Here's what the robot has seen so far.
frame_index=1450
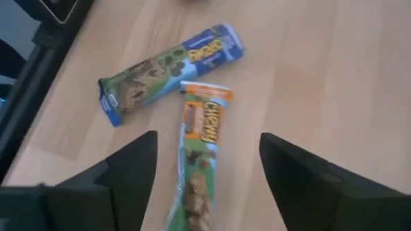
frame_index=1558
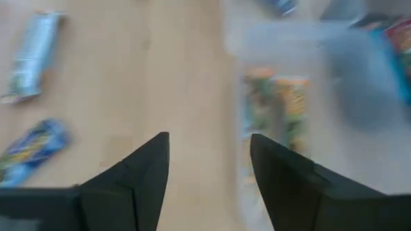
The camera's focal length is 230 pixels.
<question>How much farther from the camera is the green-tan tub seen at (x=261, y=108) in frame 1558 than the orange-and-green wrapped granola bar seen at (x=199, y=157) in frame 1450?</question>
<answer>78 millimeters.</answer>
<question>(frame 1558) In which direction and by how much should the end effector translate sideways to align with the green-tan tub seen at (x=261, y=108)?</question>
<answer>Right: 69 millimeters.</answer>
